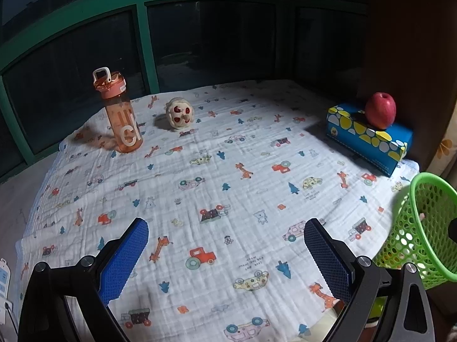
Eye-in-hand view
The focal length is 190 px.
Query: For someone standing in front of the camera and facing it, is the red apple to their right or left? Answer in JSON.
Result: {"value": "left"}
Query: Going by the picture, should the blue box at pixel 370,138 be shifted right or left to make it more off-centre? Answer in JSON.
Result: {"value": "right"}
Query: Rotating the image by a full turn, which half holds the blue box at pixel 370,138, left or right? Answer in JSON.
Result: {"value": "right"}
